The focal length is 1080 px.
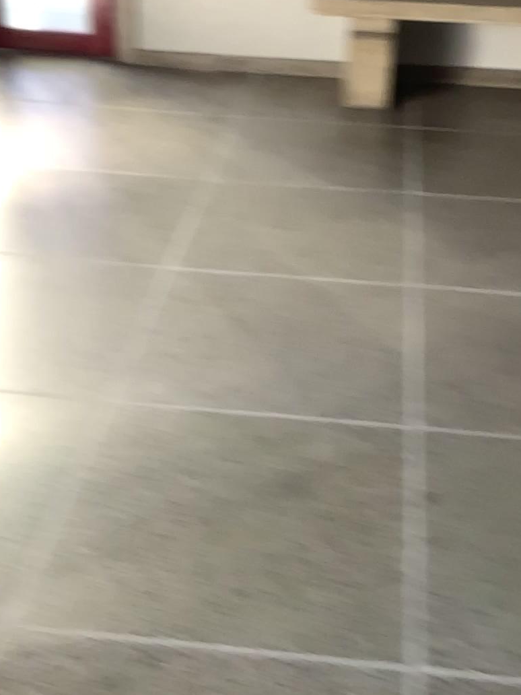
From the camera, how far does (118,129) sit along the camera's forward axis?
4017 mm

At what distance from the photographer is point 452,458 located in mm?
2300

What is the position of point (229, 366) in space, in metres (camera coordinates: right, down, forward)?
(-0.07, 0.05, 2.60)

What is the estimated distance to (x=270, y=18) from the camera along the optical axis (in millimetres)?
4599

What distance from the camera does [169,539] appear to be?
2069 mm

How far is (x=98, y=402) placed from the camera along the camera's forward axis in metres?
2.46

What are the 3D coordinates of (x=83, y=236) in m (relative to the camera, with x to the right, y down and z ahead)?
(-0.52, -0.33, 3.19)

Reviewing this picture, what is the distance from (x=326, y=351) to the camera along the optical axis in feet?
8.73

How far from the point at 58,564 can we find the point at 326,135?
2.43 meters

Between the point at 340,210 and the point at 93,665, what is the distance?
1.93 meters

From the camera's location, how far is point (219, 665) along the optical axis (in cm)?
180

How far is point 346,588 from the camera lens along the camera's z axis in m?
1.96

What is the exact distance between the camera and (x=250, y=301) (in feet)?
9.44

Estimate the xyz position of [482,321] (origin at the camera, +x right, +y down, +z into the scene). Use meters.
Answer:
(0.57, -0.07, 2.80)
